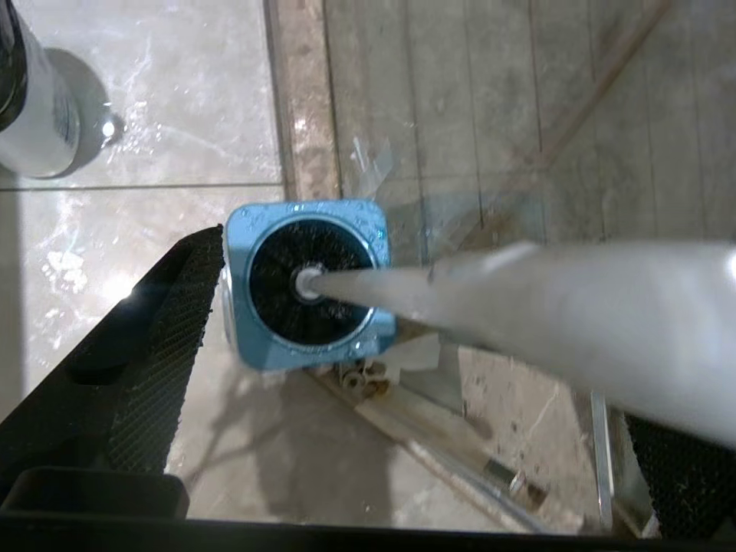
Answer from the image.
Q1. distance camera point 421,378
A1. 333 mm

Q2. holder visible?
A2. yes

